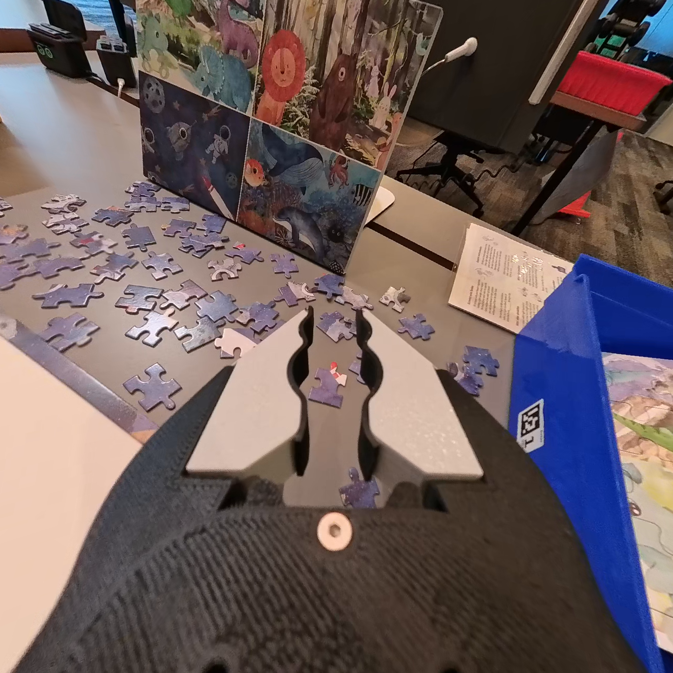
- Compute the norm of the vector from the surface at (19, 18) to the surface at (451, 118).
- approx. 96 centimeters
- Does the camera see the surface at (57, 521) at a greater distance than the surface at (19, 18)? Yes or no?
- no
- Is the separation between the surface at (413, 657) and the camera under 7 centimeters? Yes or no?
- yes
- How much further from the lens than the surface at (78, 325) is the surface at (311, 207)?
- approx. 7 centimeters
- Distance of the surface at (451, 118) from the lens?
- approx. 26 centimeters
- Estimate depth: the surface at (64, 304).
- approx. 24 centimeters
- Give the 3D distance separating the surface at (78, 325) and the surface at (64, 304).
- approx. 3 centimeters
